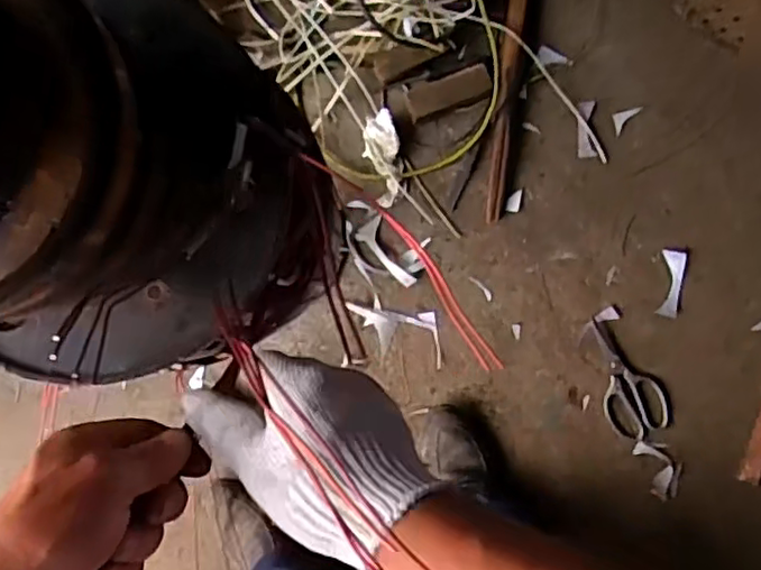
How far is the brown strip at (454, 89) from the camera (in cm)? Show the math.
Edges: (405, 105), (490, 77)
Real size parallel to the image plane: about 13.9 cm
Apparent size = sqrt((490 - 405)^2 + (105 - 77)^2) = 89 px
Focal length: about 710 px
Distance from the camera = focal length * real size / apparent size = 710 * 13.9 / 89 = 110.9 cm
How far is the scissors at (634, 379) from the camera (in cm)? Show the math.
Edges: (596, 319), (667, 427)
Real size parallel to the image plane: about 20.5 cm
Apparent size = sqrt((667 - 596)^2 + (427 - 319)^2) = 129 px
Distance from the camera = focal length * real size / apparent size = 710 * 20.5 / 129 = 112.8 cm
